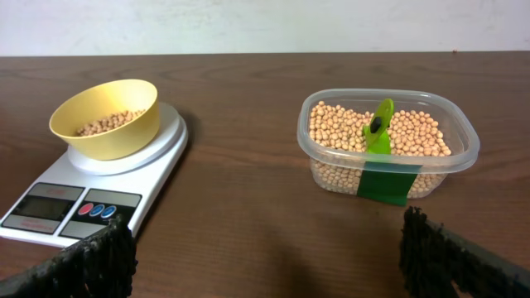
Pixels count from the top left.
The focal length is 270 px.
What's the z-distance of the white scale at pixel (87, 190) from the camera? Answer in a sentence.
From the viewpoint of this photo, the white scale is 291 mm away.
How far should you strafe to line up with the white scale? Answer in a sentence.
Relative to the jaws, the side-to-side position of the white scale is 192 mm left.
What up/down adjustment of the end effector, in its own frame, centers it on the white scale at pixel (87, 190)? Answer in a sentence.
The gripper's vertical error to the white scale at pixel (87, 190), expressed in its own frame, is 92 mm down.
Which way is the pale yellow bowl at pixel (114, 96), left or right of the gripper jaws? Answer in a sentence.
The pale yellow bowl lies to the gripper's left.
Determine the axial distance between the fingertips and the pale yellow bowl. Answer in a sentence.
The gripper's remaining advance to be level with the pale yellow bowl is 275 mm.
